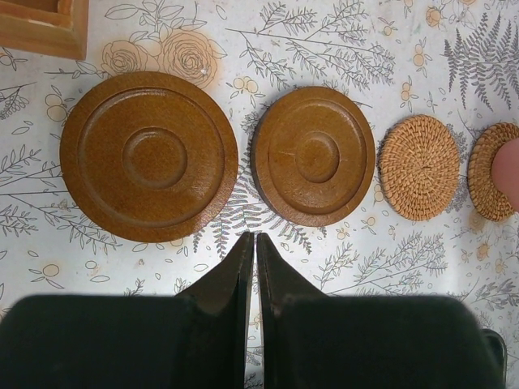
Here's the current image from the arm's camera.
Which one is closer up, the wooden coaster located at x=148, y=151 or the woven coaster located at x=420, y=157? the wooden coaster
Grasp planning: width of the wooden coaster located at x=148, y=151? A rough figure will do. 11 centimetres
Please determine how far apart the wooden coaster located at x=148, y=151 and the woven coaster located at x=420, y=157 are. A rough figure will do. 24 centimetres
